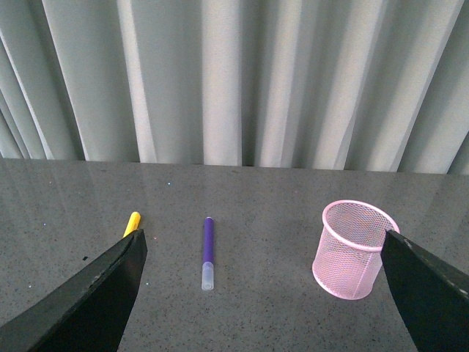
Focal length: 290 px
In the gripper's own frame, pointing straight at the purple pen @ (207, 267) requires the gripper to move down.
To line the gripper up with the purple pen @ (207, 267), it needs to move 4.5 cm left.
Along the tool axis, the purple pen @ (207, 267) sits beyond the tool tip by 20.7 cm.
